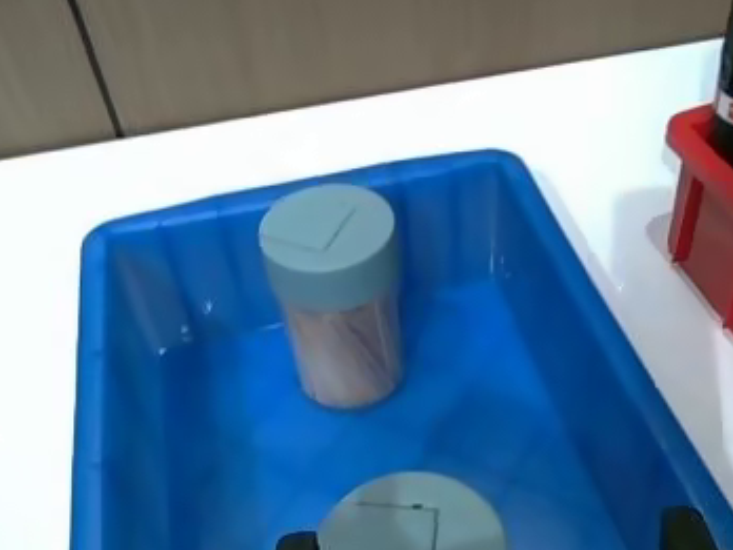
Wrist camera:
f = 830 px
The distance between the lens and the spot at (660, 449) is 24 cm.
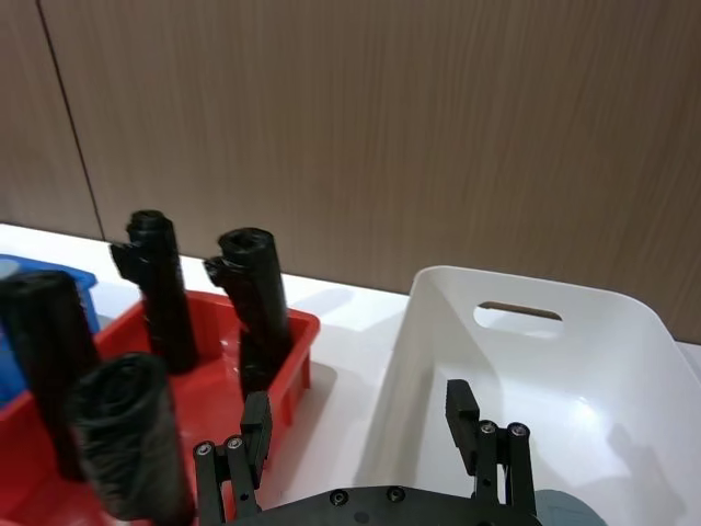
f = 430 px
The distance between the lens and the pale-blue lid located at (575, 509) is 23 cm.
